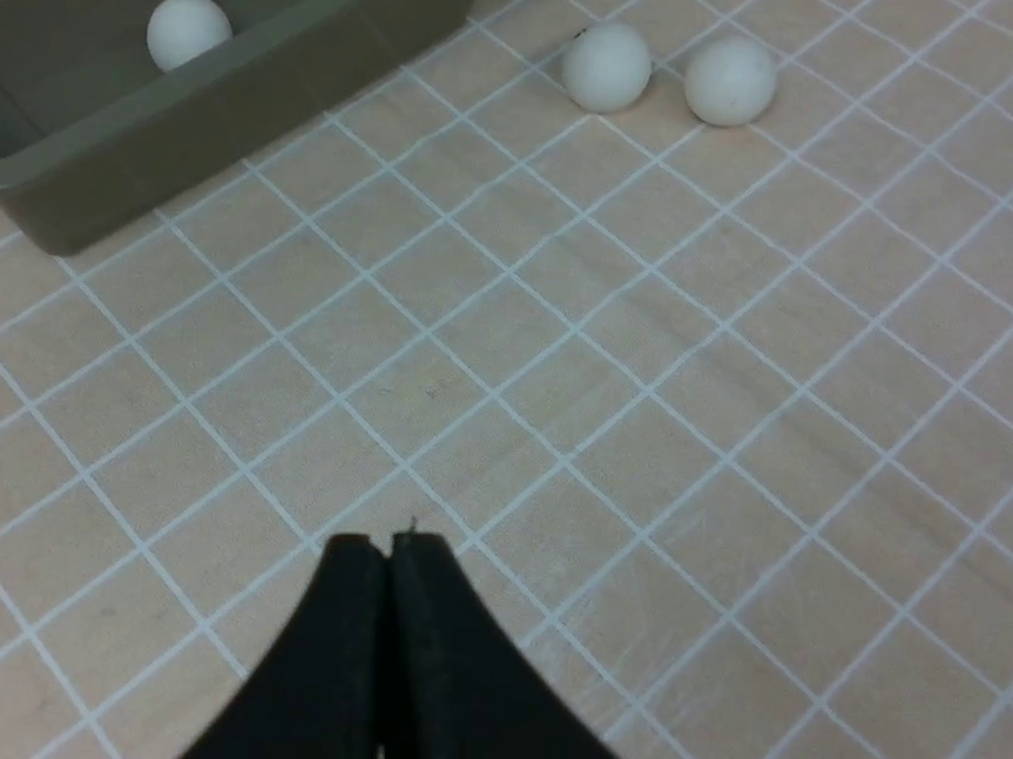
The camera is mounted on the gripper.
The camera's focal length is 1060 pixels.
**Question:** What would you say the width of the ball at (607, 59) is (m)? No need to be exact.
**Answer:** My estimate is 0.04 m.

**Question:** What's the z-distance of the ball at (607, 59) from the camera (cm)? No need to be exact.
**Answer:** The depth is 48 cm.

